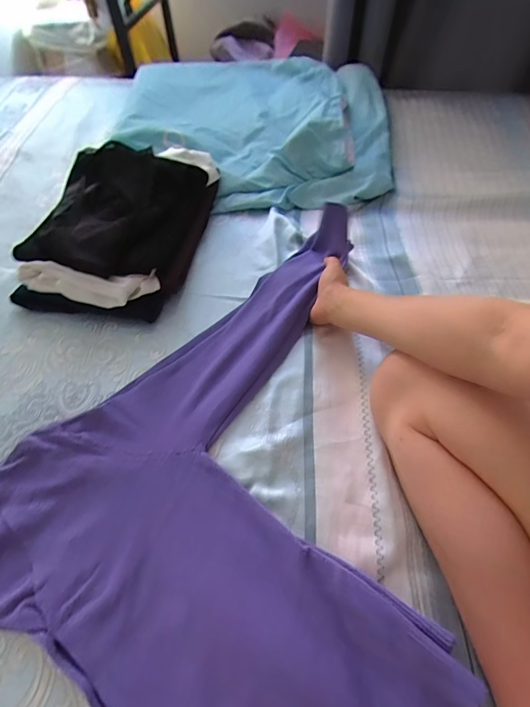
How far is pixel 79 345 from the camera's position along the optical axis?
0.563 m

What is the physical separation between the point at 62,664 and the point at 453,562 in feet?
1.248

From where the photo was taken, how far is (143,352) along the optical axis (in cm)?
55.7

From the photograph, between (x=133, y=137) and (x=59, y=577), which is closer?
(x=59, y=577)

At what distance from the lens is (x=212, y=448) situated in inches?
18.65

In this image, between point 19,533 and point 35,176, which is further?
point 35,176

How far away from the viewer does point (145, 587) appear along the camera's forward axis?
387mm

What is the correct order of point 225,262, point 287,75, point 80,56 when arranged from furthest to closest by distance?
1. point 80,56
2. point 287,75
3. point 225,262

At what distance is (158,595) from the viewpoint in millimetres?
383

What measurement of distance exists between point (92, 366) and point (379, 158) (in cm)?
63.5

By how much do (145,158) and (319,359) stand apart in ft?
1.482

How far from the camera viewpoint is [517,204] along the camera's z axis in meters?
0.698

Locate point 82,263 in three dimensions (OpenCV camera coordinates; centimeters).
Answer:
(-25.9, -12.8, 55.0)

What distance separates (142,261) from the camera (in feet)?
1.889

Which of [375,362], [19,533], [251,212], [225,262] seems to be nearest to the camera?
[19,533]

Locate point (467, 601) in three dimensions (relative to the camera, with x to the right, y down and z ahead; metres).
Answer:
(0.192, 0.235, 0.366)

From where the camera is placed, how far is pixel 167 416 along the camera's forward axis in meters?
0.489

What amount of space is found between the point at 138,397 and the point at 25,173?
638 millimetres

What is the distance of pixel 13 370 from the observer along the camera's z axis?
1.780 ft

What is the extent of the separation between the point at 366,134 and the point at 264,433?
64.9 cm

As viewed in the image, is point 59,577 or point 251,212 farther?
point 251,212

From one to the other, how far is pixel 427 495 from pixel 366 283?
13.54 inches

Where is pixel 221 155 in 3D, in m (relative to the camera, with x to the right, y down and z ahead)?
(-0.090, -0.411, 0.804)
